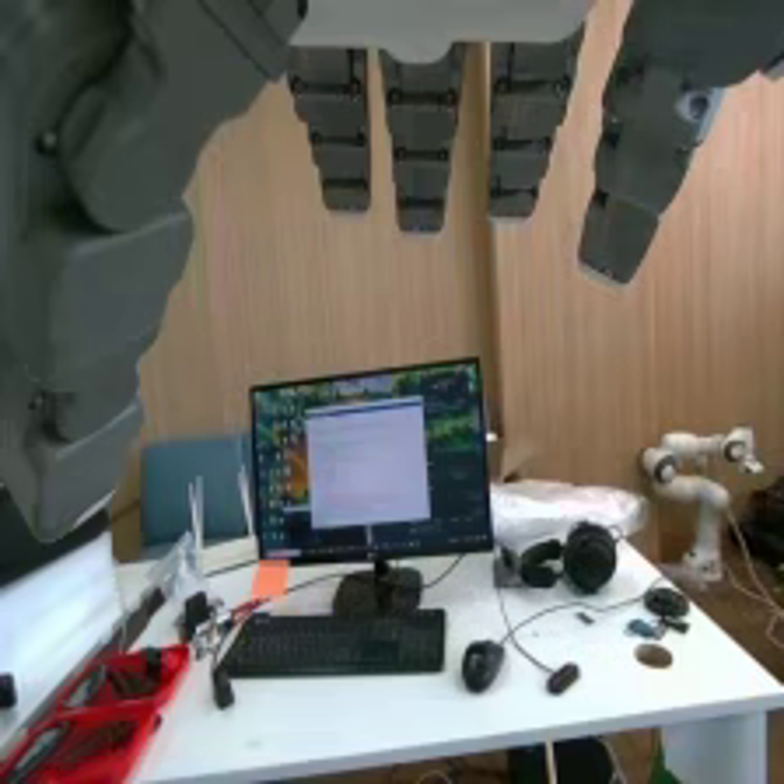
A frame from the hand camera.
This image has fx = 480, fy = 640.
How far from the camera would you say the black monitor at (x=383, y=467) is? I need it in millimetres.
1094

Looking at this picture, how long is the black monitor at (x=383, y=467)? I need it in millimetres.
529

